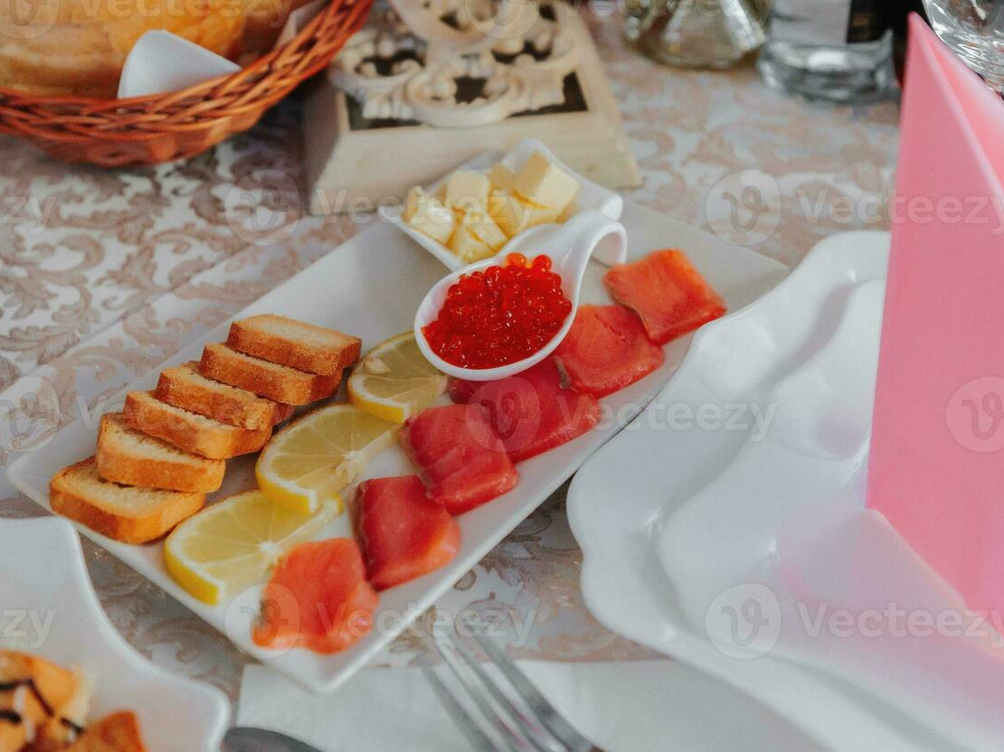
The white serving dish at (377, 314) lies at roughly 67.6 cm from the camera.
Between the small white square dish at (514, 162) and the lemon slice at (238, 542), the one more in the foreground is the lemon slice.
The estimated distance from the small white square dish at (514, 162) to the smoked salmon slice at (532, 409) is 16.4 cm.
The real width of the white serving dish at (377, 314) is roughly 14.5 cm.
The length of the small white square dish at (514, 162) is about 10.6 cm.
The span of the lemon slice at (238, 542) along its longest direction is 6.5 cm.
